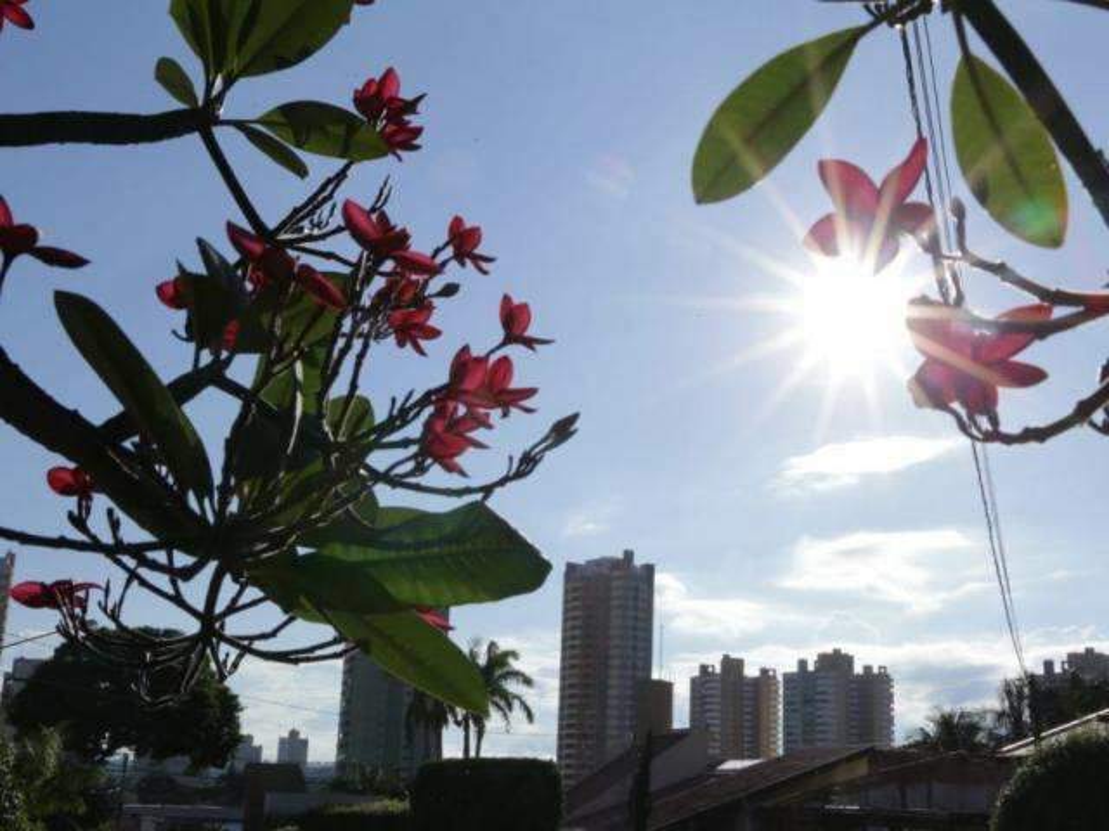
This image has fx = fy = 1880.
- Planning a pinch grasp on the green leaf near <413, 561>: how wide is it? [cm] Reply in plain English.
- Side to side, the width of the green leaf near <413, 561> is about 7.6cm.
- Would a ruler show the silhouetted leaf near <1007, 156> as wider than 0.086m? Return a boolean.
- False
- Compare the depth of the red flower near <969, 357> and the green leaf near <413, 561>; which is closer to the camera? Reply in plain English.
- Of the red flower near <969, 357> and the green leaf near <413, 561>, the lower depth value goes to the red flower.
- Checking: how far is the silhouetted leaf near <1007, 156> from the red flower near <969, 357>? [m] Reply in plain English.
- From the silhouetted leaf near <1007, 156> to the red flower near <969, 357> it is 0.120m.
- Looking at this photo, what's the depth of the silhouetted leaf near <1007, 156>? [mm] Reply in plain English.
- Relative to the camera, the silhouetted leaf near <1007, 156> sits at a depth of 1082mm.
